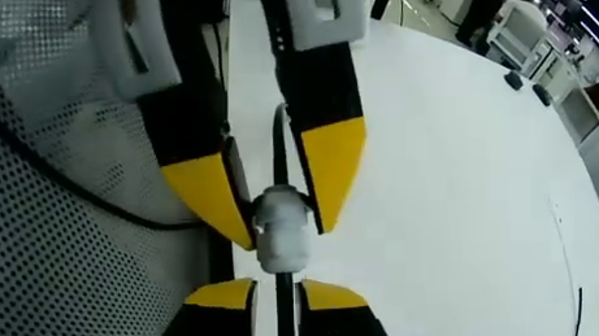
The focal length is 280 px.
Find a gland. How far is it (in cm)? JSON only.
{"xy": [281, 223], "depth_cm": 9.1}
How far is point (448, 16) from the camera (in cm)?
293.8
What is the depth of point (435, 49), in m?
0.51
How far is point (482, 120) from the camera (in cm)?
39.8
